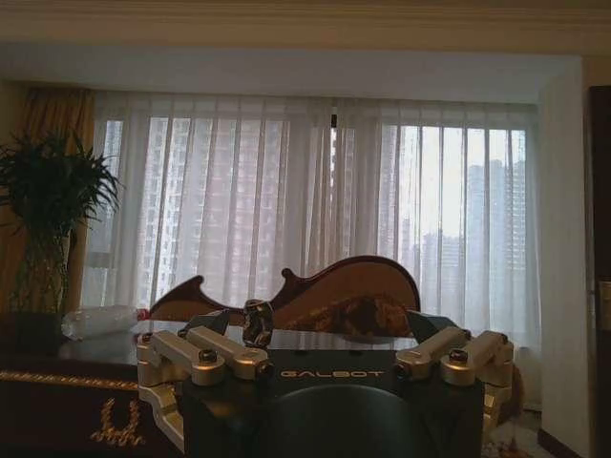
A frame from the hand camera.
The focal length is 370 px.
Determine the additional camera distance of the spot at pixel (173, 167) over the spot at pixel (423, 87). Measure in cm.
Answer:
Roughly 48cm.
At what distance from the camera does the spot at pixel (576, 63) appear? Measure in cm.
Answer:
The spot at pixel (576, 63) sits about 210cm away.
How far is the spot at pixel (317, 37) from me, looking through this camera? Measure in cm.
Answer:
Estimated at 215cm.
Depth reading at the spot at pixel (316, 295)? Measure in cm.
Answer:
Looks like 228cm.
